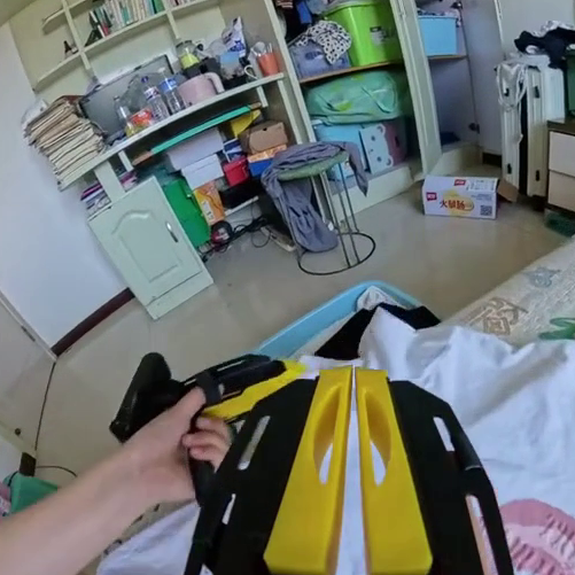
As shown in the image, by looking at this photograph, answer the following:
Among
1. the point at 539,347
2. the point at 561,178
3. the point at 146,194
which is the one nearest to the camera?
the point at 539,347

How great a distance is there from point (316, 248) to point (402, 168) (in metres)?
1.264

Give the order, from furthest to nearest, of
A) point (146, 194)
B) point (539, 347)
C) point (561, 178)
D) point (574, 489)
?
point (146, 194) > point (561, 178) > point (539, 347) > point (574, 489)

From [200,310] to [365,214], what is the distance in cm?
156.4

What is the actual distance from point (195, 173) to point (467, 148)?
2.563m

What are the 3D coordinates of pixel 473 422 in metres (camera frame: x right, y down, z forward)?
(0.240, 0.166, 0.349)

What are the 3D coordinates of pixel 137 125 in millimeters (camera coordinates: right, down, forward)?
(-1141, -1255, 2307)

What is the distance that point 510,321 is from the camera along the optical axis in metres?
0.497

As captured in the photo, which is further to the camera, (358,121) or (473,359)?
(358,121)

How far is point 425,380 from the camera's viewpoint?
0.444m

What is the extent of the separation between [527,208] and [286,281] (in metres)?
1.914

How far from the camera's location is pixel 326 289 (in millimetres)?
2067

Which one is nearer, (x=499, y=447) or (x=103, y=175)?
(x=499, y=447)

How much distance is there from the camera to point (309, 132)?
2.510 metres

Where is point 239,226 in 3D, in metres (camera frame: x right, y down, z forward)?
(-0.482, -0.611, 3.330)

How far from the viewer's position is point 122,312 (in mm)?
3222

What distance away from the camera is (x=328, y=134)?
2.694 m

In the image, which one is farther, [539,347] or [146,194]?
[146,194]

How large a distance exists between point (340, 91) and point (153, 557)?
2991 millimetres

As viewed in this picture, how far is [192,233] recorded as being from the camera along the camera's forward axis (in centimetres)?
283.9

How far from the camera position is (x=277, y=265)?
2591 mm

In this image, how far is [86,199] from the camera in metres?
2.429

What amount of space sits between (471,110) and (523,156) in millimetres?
1268
